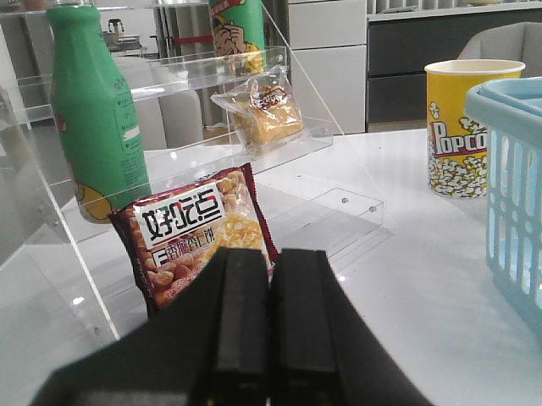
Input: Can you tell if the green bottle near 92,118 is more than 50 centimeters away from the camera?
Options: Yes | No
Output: No
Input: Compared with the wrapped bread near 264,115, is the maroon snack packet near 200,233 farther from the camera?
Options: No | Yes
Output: No
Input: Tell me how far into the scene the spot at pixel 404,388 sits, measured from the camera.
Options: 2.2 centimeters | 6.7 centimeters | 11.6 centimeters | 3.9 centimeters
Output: 6.7 centimeters
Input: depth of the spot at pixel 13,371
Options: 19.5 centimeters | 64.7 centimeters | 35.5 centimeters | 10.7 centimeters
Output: 35.5 centimeters
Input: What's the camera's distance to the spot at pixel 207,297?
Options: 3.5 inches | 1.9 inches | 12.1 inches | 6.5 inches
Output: 3.5 inches
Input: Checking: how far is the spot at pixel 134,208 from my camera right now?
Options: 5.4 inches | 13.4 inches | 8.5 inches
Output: 13.4 inches
